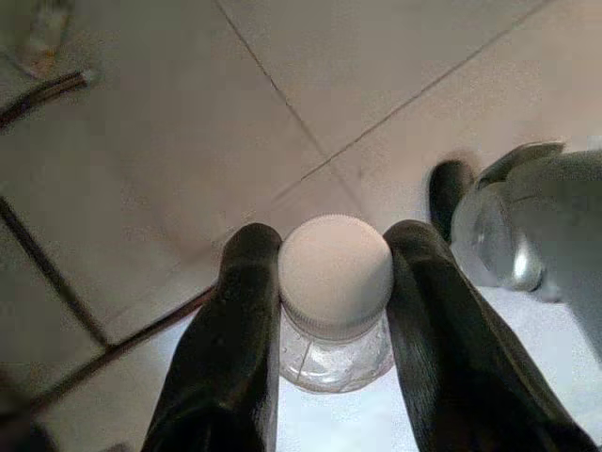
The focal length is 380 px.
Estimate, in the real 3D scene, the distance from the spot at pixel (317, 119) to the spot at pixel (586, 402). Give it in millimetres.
639

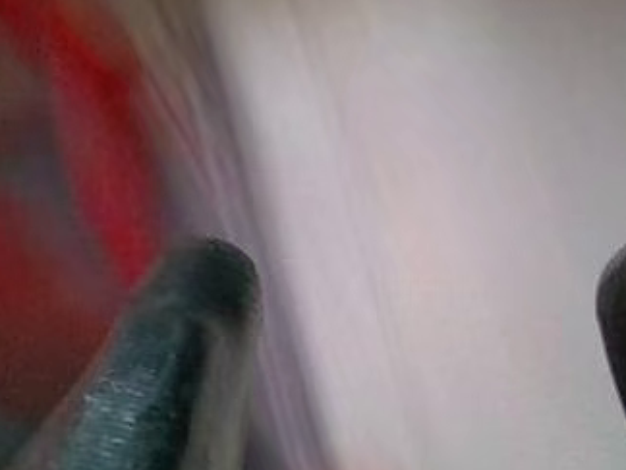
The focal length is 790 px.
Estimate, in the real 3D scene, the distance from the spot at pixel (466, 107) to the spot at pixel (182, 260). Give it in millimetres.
761

